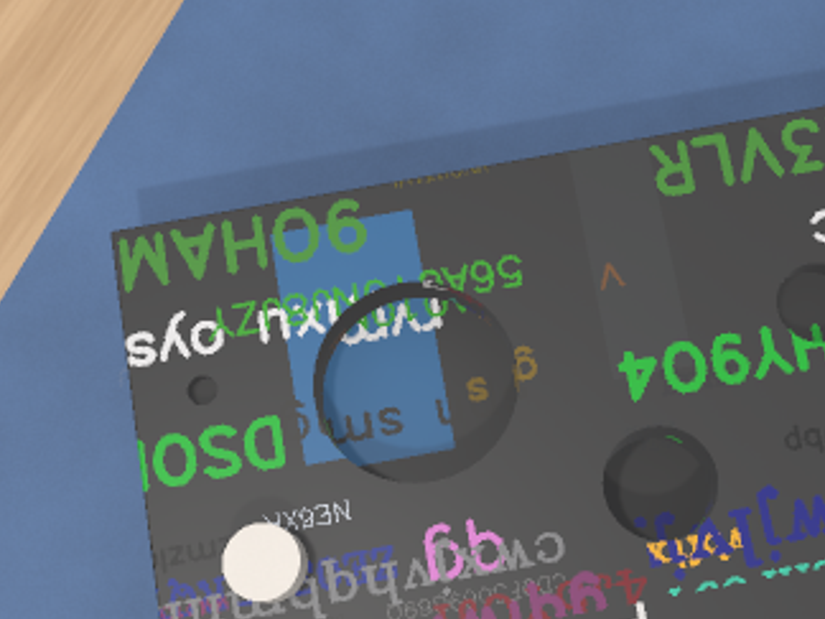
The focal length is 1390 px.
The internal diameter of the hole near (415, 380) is 0.041 metres.
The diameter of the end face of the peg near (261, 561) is 0.015 metres.
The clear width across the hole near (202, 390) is 0.006 metres.
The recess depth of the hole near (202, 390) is 0.003 metres.
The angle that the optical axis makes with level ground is 75°.
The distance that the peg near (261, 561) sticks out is 0.009 metres.
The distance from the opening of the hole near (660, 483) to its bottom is 0.016 metres.
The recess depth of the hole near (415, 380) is 0.013 metres.
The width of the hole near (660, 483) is 0.023 metres.
